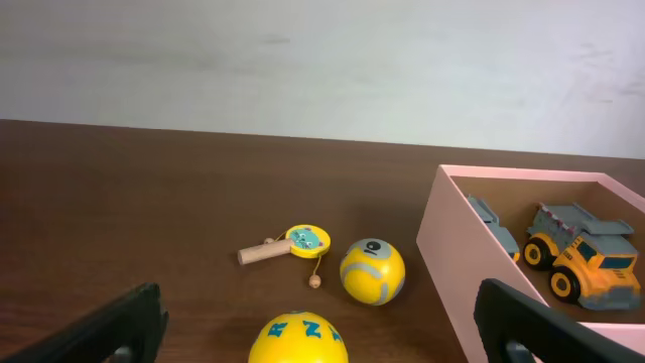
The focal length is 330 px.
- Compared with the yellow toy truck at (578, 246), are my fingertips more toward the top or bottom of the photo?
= bottom
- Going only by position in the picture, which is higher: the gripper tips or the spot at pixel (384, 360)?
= the gripper tips
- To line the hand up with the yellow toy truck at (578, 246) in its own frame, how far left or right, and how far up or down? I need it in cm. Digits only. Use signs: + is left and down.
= [-24, 12]
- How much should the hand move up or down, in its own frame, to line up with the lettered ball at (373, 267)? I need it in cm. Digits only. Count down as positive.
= 11
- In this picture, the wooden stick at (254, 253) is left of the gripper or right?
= left
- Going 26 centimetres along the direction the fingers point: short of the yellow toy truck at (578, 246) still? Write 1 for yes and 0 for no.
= 0
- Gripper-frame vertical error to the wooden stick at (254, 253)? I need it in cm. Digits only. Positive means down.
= 13
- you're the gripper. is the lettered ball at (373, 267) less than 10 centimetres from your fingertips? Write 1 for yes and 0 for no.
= 0
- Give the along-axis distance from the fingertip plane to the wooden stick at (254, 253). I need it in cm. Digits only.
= 19
